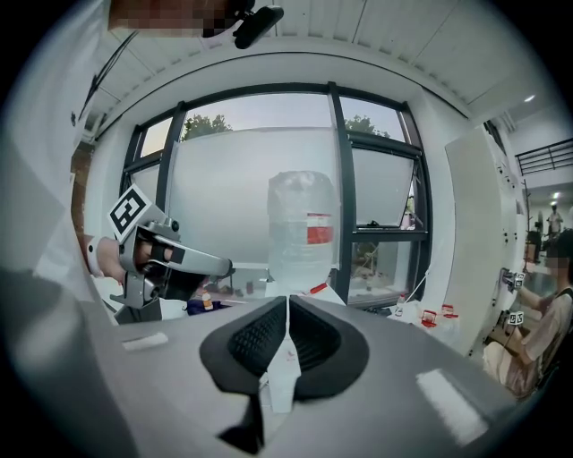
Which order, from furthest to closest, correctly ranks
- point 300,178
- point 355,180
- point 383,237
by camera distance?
1. point 355,180
2. point 383,237
3. point 300,178

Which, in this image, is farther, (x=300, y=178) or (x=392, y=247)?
(x=392, y=247)

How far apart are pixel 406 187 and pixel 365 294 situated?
1.190 metres

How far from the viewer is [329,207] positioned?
452mm

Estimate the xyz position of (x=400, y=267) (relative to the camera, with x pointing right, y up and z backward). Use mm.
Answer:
(1215, -410, -1176)

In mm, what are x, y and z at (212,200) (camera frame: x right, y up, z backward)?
(-629, 237, -1056)

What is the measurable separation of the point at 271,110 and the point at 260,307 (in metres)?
1.519

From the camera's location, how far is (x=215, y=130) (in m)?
1.063

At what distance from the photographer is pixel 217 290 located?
1125 millimetres

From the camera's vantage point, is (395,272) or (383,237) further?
(395,272)

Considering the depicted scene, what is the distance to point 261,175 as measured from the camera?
3.410 ft

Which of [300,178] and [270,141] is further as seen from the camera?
[270,141]

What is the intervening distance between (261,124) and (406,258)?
6.456 ft

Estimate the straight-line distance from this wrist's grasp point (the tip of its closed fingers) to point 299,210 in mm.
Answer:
338

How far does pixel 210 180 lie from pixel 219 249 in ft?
1.973

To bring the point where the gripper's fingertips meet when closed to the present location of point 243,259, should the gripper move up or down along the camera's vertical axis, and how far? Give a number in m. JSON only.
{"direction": "down", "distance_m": 0.199}

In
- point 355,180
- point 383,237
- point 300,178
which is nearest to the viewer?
point 300,178

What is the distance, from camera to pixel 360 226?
1.244 m

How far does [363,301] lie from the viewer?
1084 millimetres

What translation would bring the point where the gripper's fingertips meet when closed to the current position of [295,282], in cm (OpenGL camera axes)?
(3.8, -13.2, -34.4)

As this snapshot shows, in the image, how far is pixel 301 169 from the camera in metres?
1.030

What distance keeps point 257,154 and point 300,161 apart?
1.195 feet

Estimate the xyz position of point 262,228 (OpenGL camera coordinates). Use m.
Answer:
(-0.188, 0.002, -1.043)

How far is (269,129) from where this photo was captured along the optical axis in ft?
3.388

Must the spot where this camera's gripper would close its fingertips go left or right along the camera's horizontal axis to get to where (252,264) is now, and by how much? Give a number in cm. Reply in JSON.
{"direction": "left", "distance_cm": 26.6}

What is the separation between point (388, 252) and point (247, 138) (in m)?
1.717

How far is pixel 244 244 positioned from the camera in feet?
3.448
